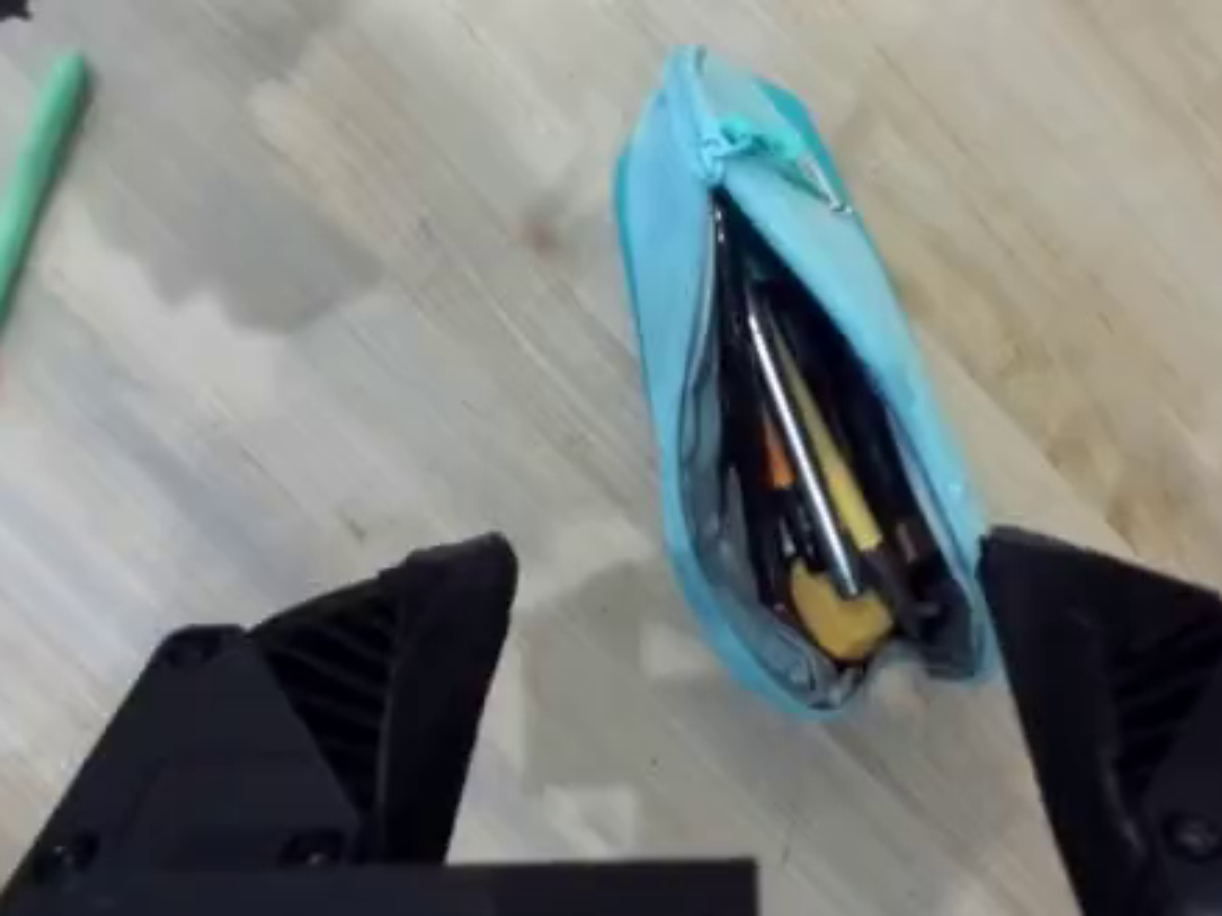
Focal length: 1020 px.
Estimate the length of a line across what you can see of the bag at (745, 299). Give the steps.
Physical span ≈ 21.9 cm
Opposite edges: (668, 65), (871, 675)
Span in the image = √((871 − 668)² + (675 − 65)²) = 643 px
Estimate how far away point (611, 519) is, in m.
0.388
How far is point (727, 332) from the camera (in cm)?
34.6
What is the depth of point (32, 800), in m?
0.366
